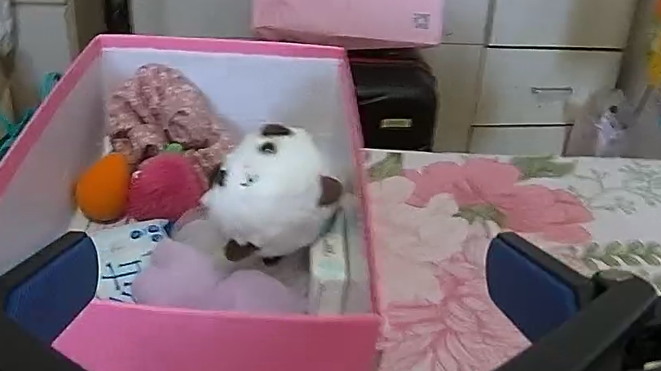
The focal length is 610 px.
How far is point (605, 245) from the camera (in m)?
0.43
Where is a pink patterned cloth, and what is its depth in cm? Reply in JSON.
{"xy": [157, 107], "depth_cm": 47.2}
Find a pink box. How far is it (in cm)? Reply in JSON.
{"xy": [198, 347], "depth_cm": 24.1}
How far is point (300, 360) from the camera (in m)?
0.24
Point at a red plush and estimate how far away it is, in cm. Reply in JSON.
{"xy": [165, 185], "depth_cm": 41.4}
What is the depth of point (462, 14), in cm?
114.6
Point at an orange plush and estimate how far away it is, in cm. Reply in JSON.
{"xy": [102, 189], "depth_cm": 42.0}
